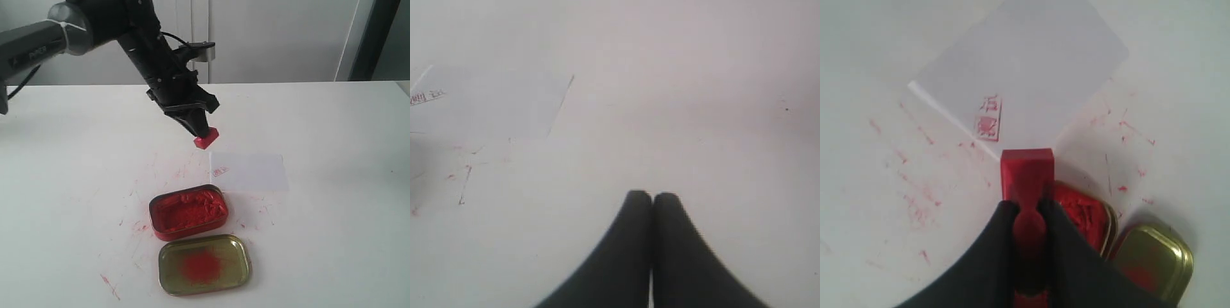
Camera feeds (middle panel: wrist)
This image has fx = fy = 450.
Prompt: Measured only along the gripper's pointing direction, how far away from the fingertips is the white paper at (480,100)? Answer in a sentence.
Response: The forward offset of the white paper at (480,100) from the gripper's fingertips along the approach axis is 326 millimeters.

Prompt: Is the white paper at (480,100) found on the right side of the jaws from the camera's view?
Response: no

